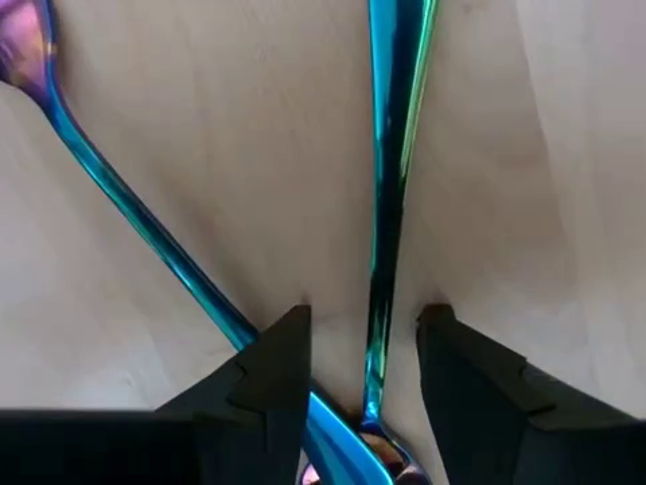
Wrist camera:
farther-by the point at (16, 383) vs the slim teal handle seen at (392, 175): 3.3 cm.
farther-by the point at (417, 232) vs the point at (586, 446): 4.5 cm.
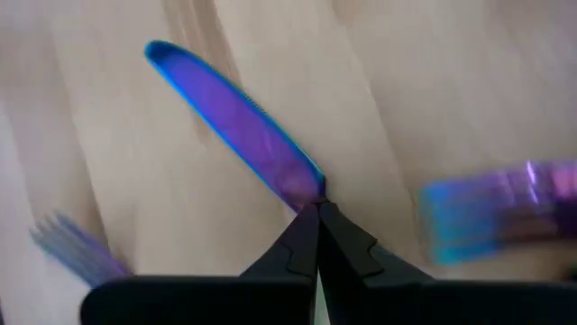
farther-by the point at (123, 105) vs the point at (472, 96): 3.4 cm.
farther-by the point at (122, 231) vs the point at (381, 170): 2.7 cm.
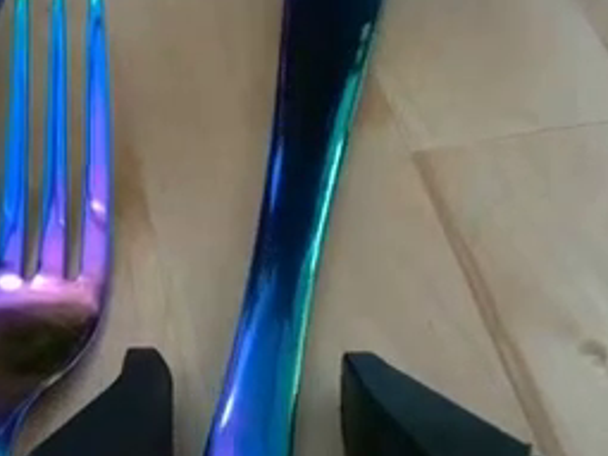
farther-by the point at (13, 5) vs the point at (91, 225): 3.0 cm.
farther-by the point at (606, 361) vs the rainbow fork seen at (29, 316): 2.2 cm.
